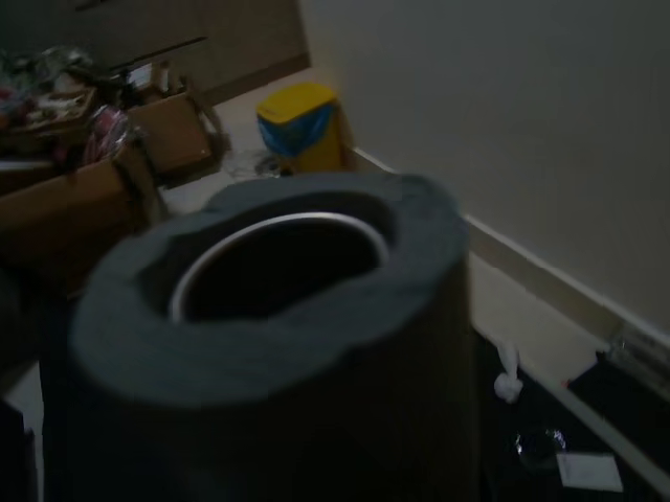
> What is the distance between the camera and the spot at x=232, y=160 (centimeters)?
157.8 cm
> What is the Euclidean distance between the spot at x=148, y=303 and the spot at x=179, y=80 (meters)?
1.654 m
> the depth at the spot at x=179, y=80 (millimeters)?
1564 mm
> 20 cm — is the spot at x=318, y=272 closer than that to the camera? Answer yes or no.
yes
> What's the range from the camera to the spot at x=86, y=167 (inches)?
41.8 in
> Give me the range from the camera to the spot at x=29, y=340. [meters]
1.032 m
